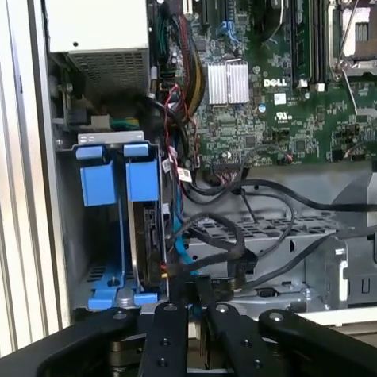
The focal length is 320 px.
(1) Answer this for the image: the perforated metal cage seen at (x=315, y=225) closer to the camera than the spot at (x=57, y=82)? Write 1 for yes and 0 for no.
Solution: 0
(2) How long would a straight line from the spot at (x=272, y=130) to the perforated metal cage seen at (x=315, y=225) be? Answer in centimeters.
Solution: 11.5cm
(3) Estimate the distance that separates the spot at (x=354, y=351) and the spot at (x=57, y=82). Answer in centimeters.
Solution: 22.1cm
